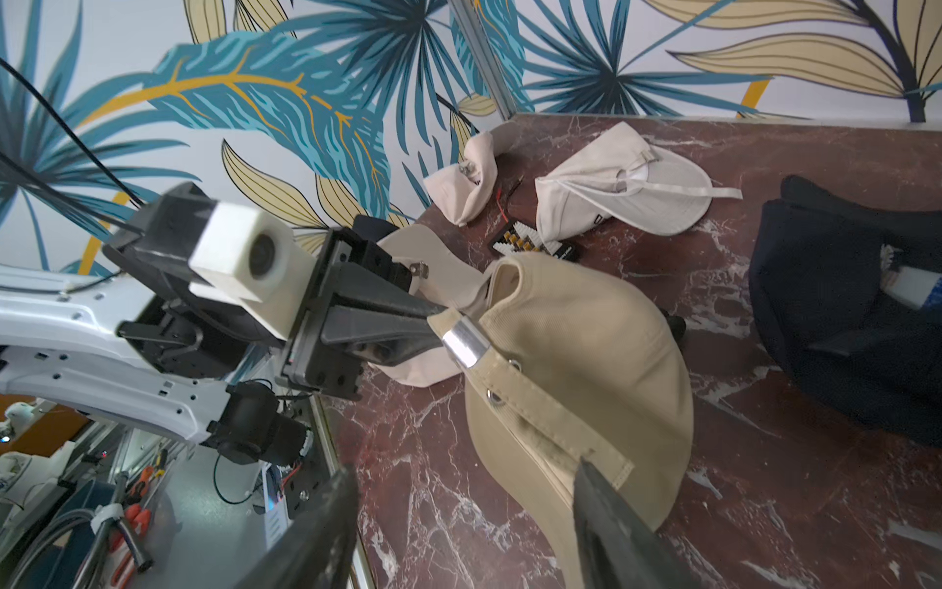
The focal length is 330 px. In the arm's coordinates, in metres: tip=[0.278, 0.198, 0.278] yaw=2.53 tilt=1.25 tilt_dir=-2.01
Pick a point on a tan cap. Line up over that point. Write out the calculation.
Tan cap: at (577, 359)
Where the gripper would land: (615, 569)
Error right in the image ≈ 0.031 m, ignoring height (the point only appears left of the landing spot because of the viewpoint)
Error up in the image ≈ 0.066 m
Image right, in the arm's axes = (cos(yaw), sin(yaw)) = (cos(2.53), sin(2.53)) = (-0.819, 0.574)
Image up, in the arm's axes = (-sin(yaw), cos(yaw)) = (-0.574, -0.819)
Move = error right × image right + error up × image up = 0.031 × (-0.819, 0.574) + 0.066 × (-0.574, -0.819) = (-0.063, -0.036) m
New position = tip + move = (0.278, 0.198) + (-0.063, -0.036) = (0.215, 0.162) m
Length of the move = √((-0.063)² + (-0.036)²) = 0.073 m
Lined up to begin with (within 0.02 m)? 0.073 ≥ 0.02, so no
